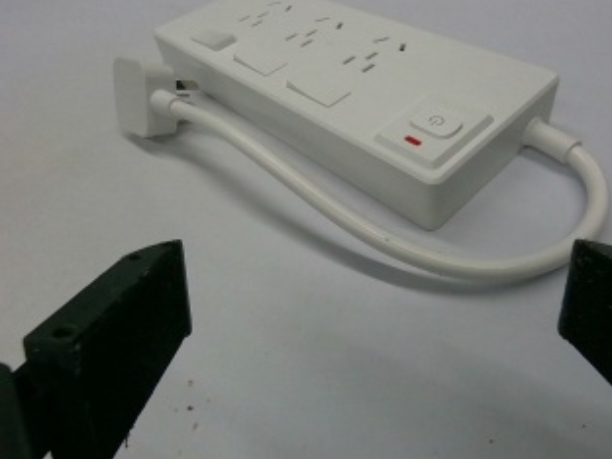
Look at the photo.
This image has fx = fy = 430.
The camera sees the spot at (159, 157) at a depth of 21.7 cm.
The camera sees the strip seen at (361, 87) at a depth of 18.6 cm.
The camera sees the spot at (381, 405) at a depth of 12.2 cm.
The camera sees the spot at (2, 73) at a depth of 31.7 cm.
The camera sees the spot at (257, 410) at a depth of 12.8 cm.
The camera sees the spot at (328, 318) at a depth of 14.3 cm.
